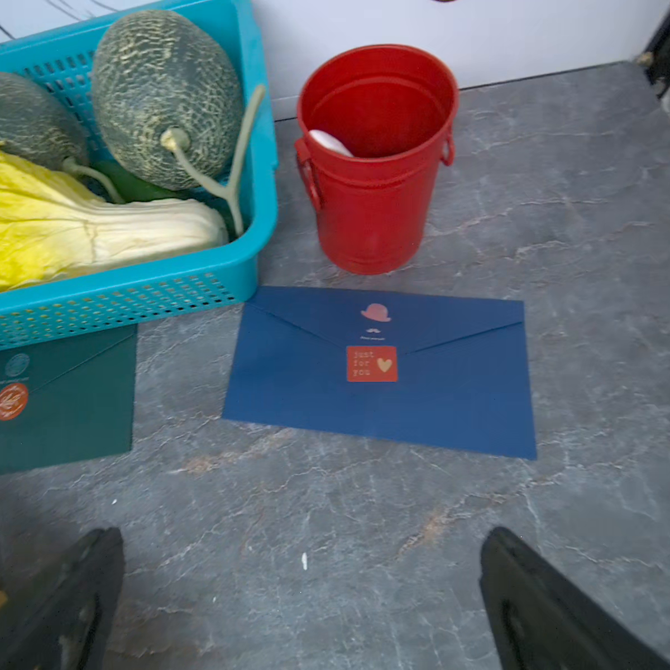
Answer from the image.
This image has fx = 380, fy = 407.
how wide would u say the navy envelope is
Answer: 4.3 inches
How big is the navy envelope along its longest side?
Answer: 8.6 inches
